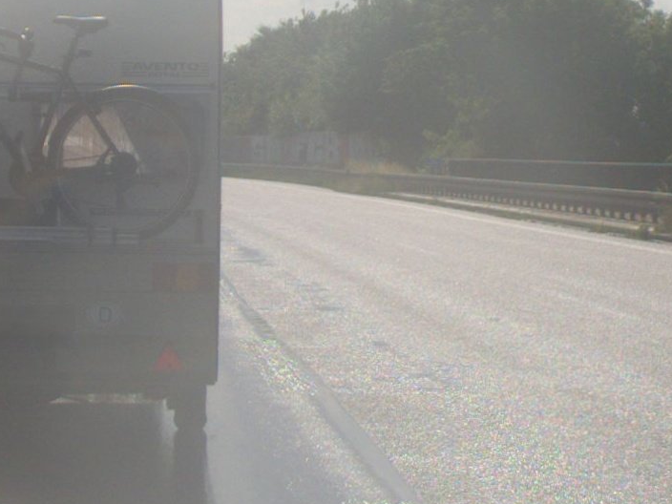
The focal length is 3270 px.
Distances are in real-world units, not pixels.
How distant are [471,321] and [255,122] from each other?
13.2 metres

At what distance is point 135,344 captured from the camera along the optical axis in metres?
15.4

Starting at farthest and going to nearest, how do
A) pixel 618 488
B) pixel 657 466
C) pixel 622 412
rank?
pixel 622 412
pixel 657 466
pixel 618 488

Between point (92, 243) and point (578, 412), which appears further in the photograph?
point (578, 412)

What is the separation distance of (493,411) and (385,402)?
87 cm

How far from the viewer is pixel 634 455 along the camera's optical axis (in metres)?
16.3

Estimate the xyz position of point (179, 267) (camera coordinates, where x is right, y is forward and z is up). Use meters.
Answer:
(-0.73, 15.37, -0.08)

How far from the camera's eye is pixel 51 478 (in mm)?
15459

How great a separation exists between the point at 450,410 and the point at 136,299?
12.6 ft

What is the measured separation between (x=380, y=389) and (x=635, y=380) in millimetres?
1927

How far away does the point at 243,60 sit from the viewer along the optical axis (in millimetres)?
15537

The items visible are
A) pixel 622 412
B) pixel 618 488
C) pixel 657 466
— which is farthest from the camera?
pixel 622 412

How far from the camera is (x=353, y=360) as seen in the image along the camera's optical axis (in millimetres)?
23124

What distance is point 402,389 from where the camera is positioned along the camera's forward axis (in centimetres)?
2042

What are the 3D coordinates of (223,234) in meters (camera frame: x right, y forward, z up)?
(-0.53, 15.41, 0.08)

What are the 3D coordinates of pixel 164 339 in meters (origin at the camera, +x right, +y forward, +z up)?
(-0.81, 15.42, -0.41)

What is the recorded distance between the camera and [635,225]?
65.3m

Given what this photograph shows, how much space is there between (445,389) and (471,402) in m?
0.89

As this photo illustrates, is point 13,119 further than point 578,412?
No

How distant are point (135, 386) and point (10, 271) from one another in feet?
2.78

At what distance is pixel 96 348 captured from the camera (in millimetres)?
15431

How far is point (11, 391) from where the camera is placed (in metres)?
15.8
